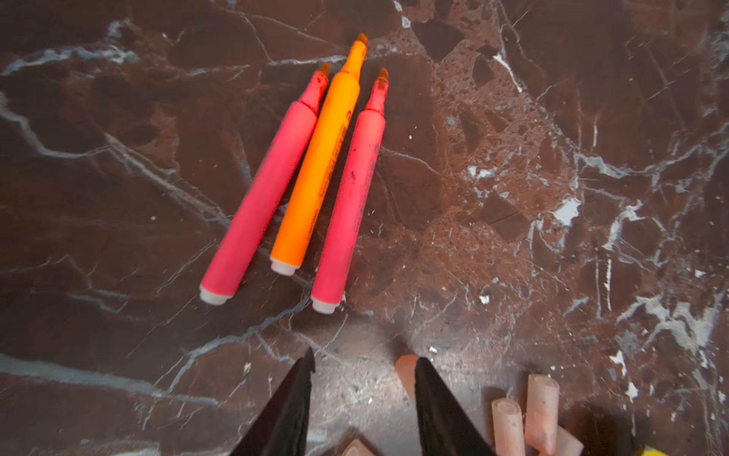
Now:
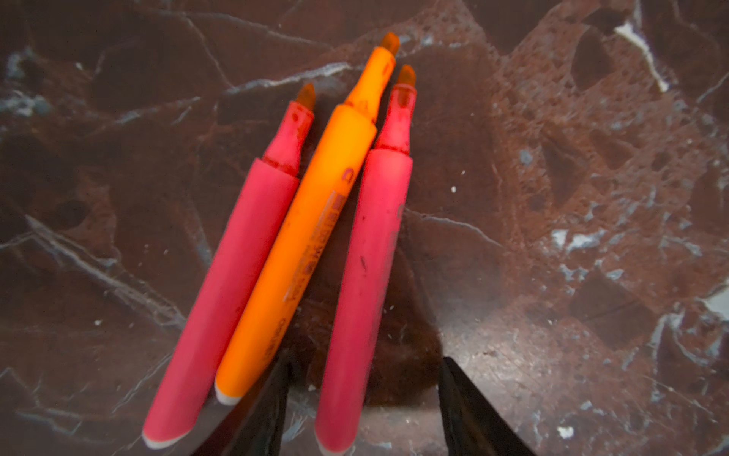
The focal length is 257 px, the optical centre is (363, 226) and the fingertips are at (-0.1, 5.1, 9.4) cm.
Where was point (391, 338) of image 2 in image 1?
[373, 233]
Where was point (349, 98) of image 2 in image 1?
[345, 68]
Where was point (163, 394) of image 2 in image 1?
[215, 259]
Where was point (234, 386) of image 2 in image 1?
[284, 254]
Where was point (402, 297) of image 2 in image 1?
[379, 205]
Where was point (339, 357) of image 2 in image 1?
[333, 239]
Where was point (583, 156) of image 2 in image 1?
[481, 123]
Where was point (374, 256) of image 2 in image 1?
[360, 172]
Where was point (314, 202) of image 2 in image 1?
[330, 130]
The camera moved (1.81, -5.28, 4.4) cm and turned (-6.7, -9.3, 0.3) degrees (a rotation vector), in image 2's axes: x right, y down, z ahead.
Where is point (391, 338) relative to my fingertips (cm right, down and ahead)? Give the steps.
Match in image 1: (373, 233)
Lens distortion: small
Without the rotation = (373, 233) rotated by (6.7, 9.3, -0.3) degrees = (416, 202)
Shift in y = 202 − 338 = -136 px
Pixels from centre = 202 − 226 = -24 px
Depth = (focal length × move down − pixels from centre × move ahead) ÷ shift = (257 × (-5.28) − (-24) × 4.4) ÷ (-136) = (-1356.96 − (-105.6)) ÷ (-136) = -1251.36 ÷ (-136) = 9.2 cm
Right of the camera ≈ 1.0 cm
Down from the camera ≈ 3.7 cm
Offset = (right, down, depth) − fingertips = (1.0, 3.7, 9.2) − (-0.1, 5.1, 9.4) = (1.1, -1.4, -0.2) cm
Would the fingertips close on that exact spot? maybe
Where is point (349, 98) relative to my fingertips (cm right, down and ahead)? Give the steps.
Match in image 1: (345, 68)
Lens distortion: small, but non-square pixels can throw off triangulation
Depth ≈ 7.8 cm
Right of the camera ≈ -0.4 cm
Down from the camera ≈ -3.7 cm
Offset = (right, down, depth) − fingertips = (-0.4, -3.7, 7.8) − (-0.1, 5.1, 9.4) = (-0.3, -8.8, -1.6) cm
Would the fingertips close on that exact spot? no
